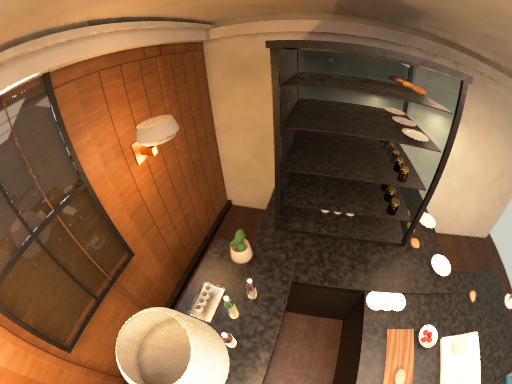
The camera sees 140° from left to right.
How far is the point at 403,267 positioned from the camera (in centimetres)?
150.4

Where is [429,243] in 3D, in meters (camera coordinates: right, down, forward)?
(1.845, 0.548, 1.640)

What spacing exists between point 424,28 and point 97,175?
10.778 feet

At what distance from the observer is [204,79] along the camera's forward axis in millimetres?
2401

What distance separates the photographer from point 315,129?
137.9 cm

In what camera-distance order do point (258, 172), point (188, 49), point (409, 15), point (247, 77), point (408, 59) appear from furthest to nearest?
point (258, 172) → point (247, 77) → point (188, 49) → point (409, 15) → point (408, 59)

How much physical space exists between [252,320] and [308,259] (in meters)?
0.72

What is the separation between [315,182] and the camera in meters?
2.10

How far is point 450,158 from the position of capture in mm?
1984

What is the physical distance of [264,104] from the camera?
2.49m

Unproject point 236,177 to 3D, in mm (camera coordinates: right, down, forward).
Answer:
(-316, -235, 3372)

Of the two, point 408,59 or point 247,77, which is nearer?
point 408,59

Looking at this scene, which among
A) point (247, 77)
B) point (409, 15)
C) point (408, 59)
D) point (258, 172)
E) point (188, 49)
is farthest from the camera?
point (258, 172)

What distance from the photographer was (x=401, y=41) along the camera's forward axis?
1.41 meters

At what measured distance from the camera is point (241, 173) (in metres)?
3.29

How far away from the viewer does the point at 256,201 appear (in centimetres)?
356.4

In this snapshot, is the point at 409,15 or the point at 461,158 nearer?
the point at 409,15

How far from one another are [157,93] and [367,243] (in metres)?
2.49

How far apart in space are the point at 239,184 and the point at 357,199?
80.27 inches

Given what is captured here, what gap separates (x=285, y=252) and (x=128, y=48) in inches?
87.40

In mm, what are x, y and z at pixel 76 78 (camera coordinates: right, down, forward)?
(-1203, -761, 884)

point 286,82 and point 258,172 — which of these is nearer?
point 286,82

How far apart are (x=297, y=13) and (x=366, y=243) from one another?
8.296 ft
